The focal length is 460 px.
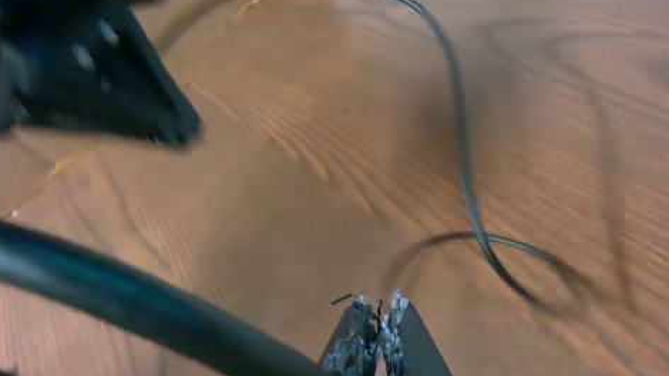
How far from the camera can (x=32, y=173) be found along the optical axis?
2.651ft

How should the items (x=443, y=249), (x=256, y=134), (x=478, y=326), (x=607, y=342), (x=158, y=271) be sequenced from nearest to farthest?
(x=607, y=342), (x=478, y=326), (x=443, y=249), (x=158, y=271), (x=256, y=134)

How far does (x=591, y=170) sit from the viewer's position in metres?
0.343

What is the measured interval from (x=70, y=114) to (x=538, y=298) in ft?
0.961

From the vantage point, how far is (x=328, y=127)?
1.767ft

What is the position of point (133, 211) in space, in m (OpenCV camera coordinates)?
(-0.265, 0.031, 0.633)

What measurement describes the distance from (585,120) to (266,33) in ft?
1.819

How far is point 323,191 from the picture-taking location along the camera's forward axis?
0.476 m

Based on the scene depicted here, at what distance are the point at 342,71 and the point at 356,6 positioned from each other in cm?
15.5

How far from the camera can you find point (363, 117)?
1.698 ft

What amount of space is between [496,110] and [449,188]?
9.5cm

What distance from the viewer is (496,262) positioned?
338 mm

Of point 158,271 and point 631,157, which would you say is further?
point 158,271

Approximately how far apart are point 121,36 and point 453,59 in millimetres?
370

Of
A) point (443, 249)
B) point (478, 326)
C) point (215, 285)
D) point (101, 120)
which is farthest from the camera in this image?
point (215, 285)

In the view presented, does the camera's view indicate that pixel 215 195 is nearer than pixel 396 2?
Yes

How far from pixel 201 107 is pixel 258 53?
0.125 meters

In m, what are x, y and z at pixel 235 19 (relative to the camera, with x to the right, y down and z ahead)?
(-0.184, -0.318, 0.877)

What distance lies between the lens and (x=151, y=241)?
0.570 m

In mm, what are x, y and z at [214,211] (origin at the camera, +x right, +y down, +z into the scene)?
(-137, 27, 546)

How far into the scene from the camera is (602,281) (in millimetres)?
293

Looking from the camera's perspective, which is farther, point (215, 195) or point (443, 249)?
point (215, 195)

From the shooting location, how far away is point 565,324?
289mm
